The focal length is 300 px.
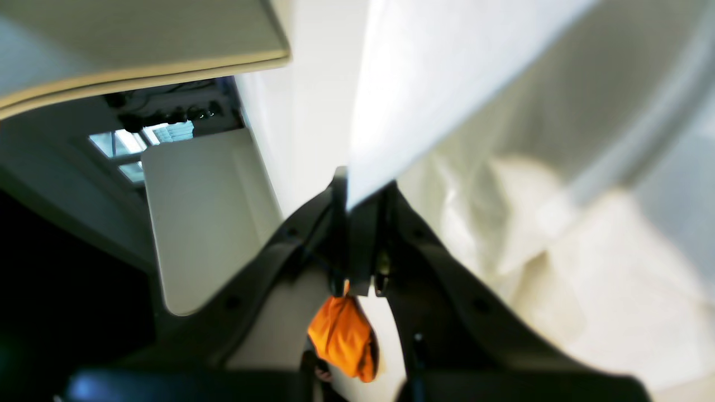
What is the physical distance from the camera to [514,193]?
140 millimetres

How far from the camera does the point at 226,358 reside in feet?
0.17

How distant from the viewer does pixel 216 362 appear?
49 millimetres

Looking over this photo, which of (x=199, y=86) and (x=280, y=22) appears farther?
(x=199, y=86)

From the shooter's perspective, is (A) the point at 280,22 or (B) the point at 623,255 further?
(A) the point at 280,22

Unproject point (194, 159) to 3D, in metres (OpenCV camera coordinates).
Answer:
(-0.564, -0.148, 1.011)

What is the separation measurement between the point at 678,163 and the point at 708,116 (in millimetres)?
14

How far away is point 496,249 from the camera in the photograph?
0.16 m

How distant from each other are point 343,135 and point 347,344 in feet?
0.82

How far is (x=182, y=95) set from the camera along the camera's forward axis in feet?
4.34

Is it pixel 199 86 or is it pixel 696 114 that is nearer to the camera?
pixel 696 114

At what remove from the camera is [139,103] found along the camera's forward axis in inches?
49.96

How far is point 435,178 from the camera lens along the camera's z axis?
0.582 feet

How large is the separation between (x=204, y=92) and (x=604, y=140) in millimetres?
1553

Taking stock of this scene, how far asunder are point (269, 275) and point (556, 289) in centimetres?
12.9

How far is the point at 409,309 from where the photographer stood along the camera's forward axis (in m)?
0.09

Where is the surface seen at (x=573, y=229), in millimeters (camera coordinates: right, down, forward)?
(84, 10, 120)

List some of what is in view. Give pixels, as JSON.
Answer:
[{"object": "t-shirt", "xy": [447, 101]}]
